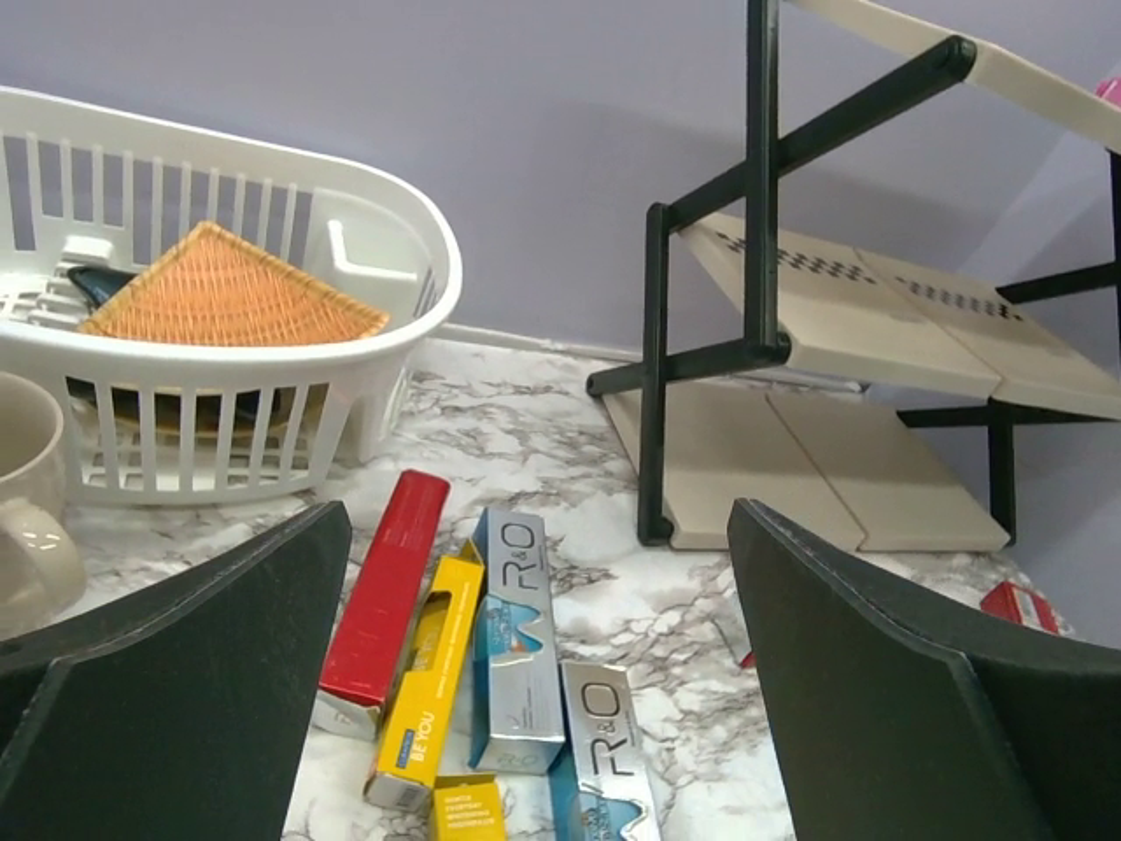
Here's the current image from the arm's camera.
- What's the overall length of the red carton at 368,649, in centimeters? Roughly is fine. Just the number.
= 19
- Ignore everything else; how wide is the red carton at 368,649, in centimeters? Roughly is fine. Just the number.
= 4
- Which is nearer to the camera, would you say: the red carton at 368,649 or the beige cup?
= beige cup
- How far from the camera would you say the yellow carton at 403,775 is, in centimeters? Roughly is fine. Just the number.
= 37
